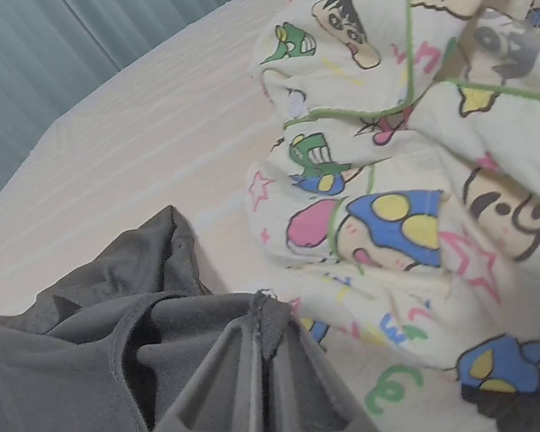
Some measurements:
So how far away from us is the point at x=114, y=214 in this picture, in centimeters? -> about 29.4cm
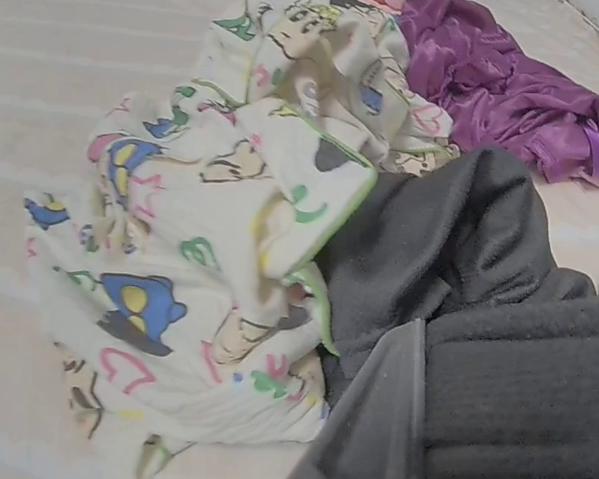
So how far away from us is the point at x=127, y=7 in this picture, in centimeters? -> about 44.8cm
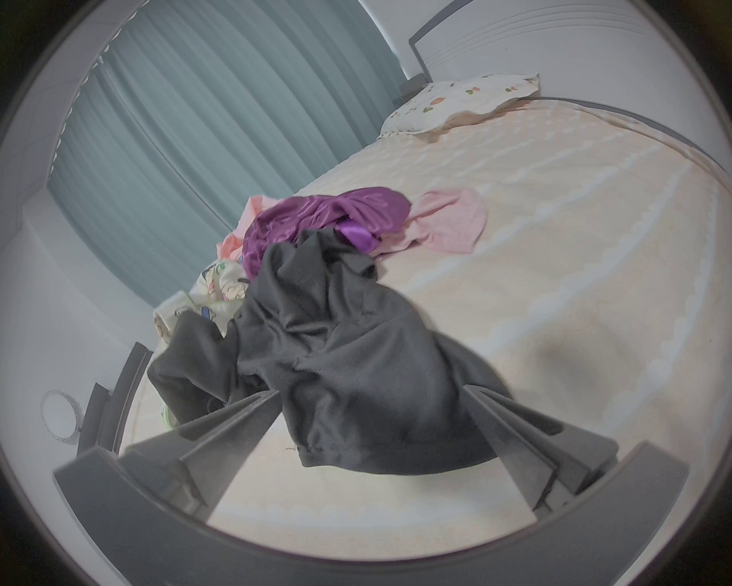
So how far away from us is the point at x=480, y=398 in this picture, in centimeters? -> about 7.3cm
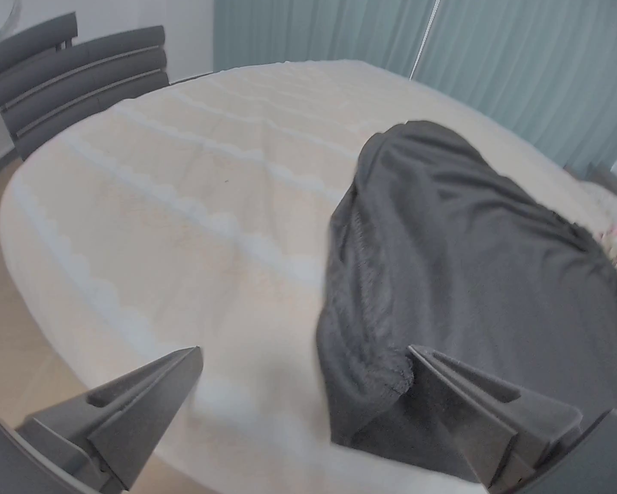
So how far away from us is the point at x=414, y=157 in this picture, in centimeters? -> about 22.0cm
